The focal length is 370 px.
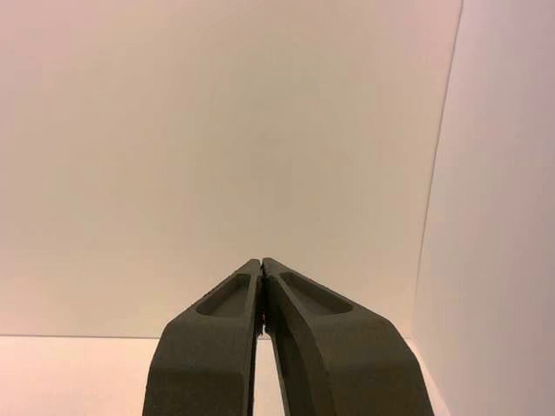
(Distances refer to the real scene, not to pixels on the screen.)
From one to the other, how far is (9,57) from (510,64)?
540 mm

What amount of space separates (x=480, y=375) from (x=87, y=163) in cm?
54.3

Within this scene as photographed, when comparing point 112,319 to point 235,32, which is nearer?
point 235,32

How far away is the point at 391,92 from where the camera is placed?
1.507 feet

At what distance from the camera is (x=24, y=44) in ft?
1.307

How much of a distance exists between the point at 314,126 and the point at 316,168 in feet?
0.175

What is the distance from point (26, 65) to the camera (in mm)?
406

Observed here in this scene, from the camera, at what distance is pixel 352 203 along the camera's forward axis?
0.505 metres

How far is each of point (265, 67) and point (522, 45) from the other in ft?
0.822

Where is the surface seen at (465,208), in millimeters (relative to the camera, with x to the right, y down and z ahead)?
(219, 1, 457)

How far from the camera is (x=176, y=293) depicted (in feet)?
1.744

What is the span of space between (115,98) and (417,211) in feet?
1.371

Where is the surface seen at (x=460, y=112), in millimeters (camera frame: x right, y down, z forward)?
(212, -112, 450)

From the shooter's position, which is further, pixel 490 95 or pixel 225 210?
pixel 225 210

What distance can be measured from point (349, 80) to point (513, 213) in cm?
22.6

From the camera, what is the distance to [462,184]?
18.01 inches

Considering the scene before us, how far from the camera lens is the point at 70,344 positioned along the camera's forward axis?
53.7 centimetres

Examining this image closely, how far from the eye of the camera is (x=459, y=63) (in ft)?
1.462

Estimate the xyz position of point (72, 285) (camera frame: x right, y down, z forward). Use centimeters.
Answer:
(-30.2, 11.5, 51.3)

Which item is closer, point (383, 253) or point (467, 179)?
point (467, 179)

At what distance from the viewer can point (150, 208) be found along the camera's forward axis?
482 mm
